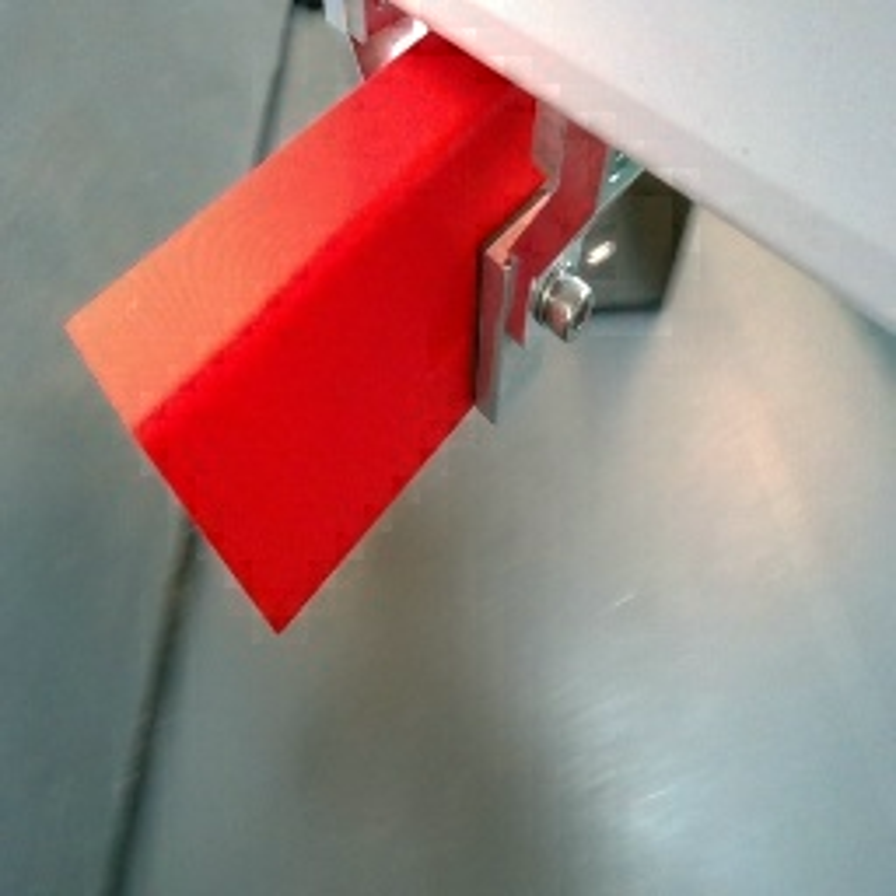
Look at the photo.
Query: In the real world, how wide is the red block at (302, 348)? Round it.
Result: 9 cm
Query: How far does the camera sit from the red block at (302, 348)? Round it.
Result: 9 cm
